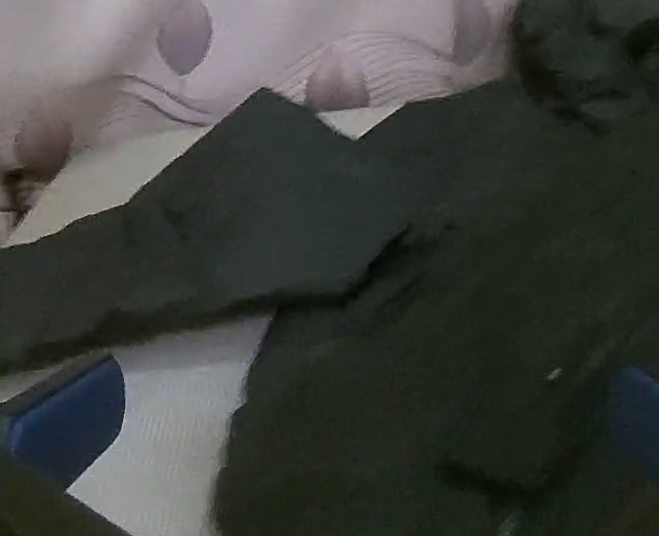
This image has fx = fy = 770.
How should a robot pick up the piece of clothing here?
It should pinch a fold of the fabric gently and lift slowly so the cloth doesn't snag or stretch.
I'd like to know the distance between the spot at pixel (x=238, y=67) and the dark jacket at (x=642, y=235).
40.8 centimetres
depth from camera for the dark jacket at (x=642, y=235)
39.9 centimetres
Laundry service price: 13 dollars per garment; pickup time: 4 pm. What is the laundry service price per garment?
13 dollars per garment.
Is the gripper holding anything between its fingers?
No, the gripper's fingers are wide apart and it doesn't appear to be holding anything.
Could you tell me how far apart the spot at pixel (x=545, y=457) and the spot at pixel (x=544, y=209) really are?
18.4 centimetres
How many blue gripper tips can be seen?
There are two blue gripper tips in view.
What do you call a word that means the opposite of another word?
A word that means the opposite of another is called an antonym.
